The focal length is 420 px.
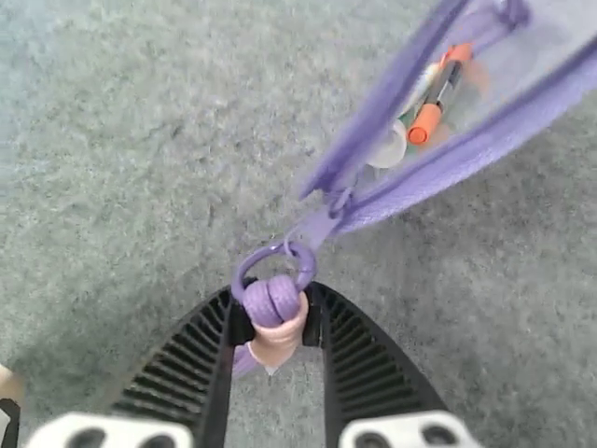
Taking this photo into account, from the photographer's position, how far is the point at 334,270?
0.882 ft

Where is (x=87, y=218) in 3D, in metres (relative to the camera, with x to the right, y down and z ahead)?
(-0.146, -0.004, 0.279)

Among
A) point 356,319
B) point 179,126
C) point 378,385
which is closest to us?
point 378,385

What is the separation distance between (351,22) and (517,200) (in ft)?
0.643

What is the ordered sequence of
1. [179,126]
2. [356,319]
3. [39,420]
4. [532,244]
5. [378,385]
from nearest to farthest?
[378,385], [356,319], [39,420], [532,244], [179,126]

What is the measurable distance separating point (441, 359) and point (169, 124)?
244 mm

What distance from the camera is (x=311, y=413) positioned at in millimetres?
236

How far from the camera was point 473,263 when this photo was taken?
0.894 feet

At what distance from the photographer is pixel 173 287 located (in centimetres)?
26.2

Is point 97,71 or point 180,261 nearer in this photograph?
point 180,261

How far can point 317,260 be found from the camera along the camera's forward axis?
0.890ft

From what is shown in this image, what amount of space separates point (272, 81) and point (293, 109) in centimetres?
3.1

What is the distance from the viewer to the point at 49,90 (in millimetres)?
319

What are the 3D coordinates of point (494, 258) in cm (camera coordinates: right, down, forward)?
(12.1, 2.2, 27.4)

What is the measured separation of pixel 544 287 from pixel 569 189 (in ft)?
0.253

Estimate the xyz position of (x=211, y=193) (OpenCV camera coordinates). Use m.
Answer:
(-0.066, -0.021, 0.288)

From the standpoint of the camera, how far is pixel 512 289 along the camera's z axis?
0.266 m

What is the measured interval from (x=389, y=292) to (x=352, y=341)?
0.165 metres

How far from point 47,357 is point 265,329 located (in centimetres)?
20.1

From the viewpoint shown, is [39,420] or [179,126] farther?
[179,126]

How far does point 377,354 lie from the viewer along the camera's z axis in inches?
3.93

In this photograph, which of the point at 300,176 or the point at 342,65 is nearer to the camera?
the point at 300,176

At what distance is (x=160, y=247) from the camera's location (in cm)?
27.2
